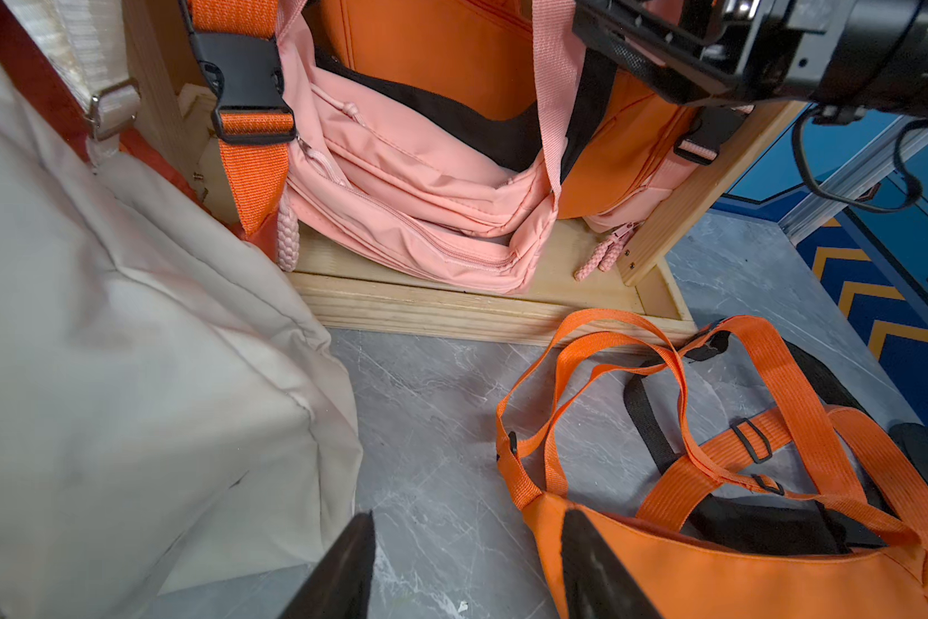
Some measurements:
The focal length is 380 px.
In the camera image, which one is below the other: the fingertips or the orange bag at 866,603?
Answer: the orange bag at 866,603
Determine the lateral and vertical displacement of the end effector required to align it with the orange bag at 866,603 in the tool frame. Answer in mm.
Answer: right by 280 millimetres / down by 202 millimetres
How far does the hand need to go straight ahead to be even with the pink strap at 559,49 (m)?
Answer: 0.224 metres
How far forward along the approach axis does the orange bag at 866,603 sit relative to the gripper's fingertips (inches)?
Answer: 3.6 inches
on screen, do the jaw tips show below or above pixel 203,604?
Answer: above
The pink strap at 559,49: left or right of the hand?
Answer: right
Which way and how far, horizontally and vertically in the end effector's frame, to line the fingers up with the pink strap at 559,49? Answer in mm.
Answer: right by 56 millimetres / up by 123 millimetres
